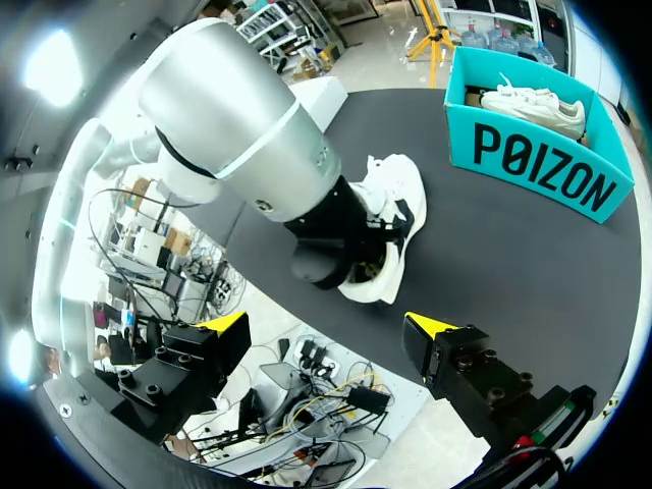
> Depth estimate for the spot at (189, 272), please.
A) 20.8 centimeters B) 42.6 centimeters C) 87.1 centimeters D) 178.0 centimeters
D
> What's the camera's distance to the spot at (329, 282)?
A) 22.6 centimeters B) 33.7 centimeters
A
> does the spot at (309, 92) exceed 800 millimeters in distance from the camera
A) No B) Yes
A
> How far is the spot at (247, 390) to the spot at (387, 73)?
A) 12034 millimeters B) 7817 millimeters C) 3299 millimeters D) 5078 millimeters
C
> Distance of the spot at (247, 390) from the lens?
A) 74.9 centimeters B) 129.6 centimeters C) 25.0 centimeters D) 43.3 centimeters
B
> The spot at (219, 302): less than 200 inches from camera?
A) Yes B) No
A
